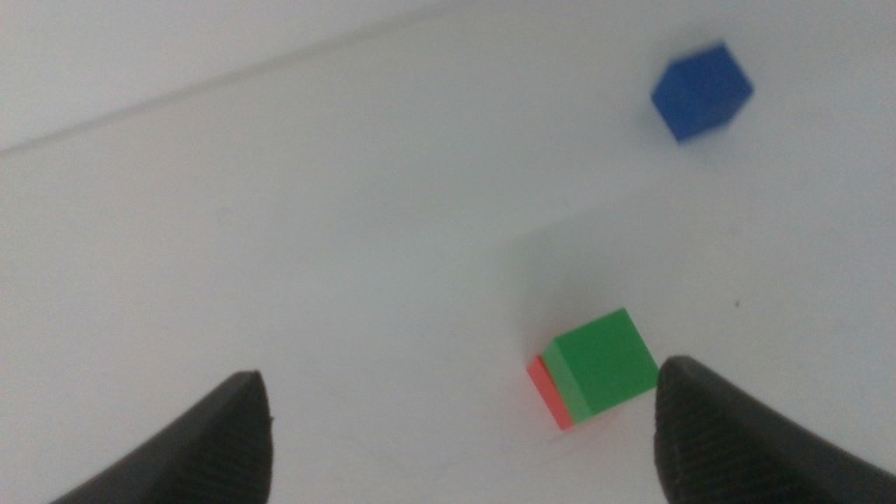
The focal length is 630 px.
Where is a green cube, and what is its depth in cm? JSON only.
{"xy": [598, 361], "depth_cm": 36.7}
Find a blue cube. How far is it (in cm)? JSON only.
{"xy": [704, 90], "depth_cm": 49.2}
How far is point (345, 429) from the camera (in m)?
0.462
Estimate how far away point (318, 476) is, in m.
0.450
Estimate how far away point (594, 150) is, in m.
0.559
